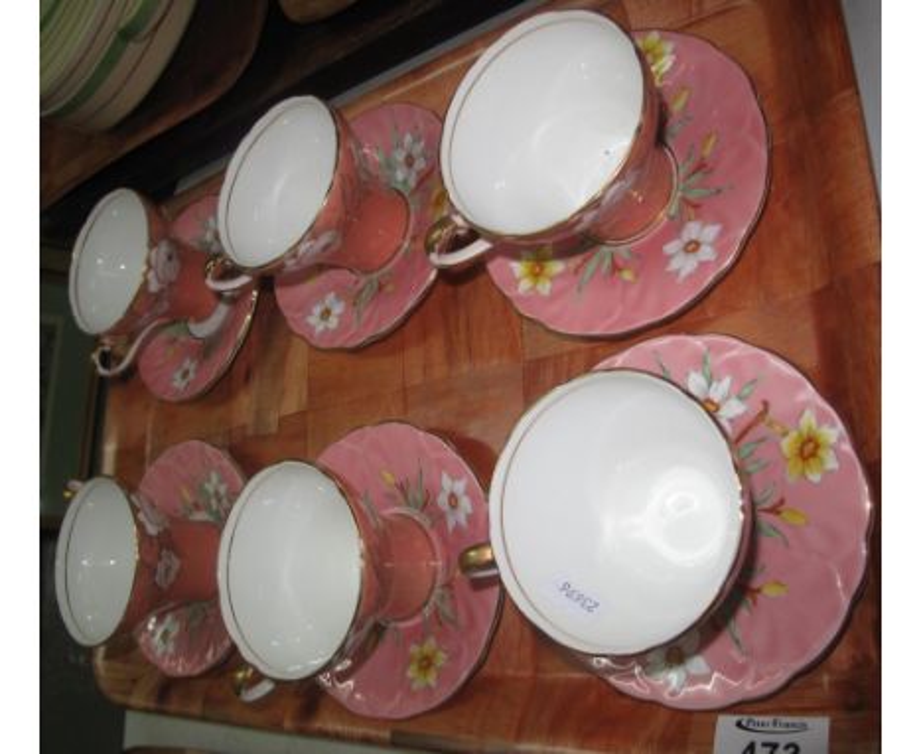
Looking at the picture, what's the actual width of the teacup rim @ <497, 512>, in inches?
3.8 in.
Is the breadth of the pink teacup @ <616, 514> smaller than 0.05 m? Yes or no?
No.
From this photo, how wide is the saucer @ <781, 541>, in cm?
12.2 cm.
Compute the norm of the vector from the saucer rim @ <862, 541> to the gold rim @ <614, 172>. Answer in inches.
6.0 in.
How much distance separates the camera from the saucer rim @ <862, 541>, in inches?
16.6 in.
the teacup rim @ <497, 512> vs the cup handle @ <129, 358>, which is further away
The cup handle.
